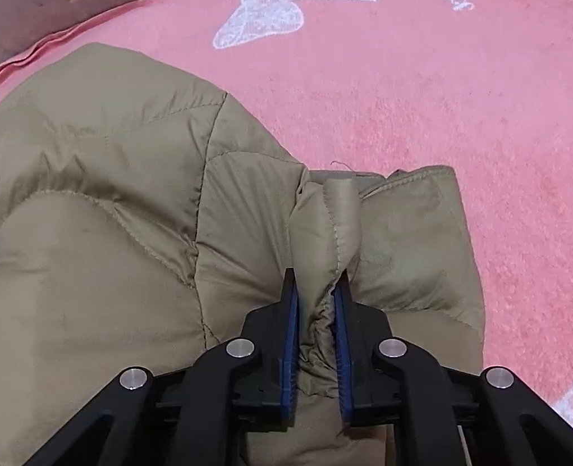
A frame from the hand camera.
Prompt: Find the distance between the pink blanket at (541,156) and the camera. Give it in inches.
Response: Estimated at 7.2in.

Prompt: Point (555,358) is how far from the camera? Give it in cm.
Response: The camera is 12.2cm from point (555,358).

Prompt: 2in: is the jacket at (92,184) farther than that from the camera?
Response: yes

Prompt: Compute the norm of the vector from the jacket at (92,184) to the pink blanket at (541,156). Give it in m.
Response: Roughly 0.251m in a straight line.

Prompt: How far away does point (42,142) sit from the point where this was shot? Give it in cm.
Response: Somewhere near 10.6cm.

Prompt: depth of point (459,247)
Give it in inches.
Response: I'd say 5.3in.

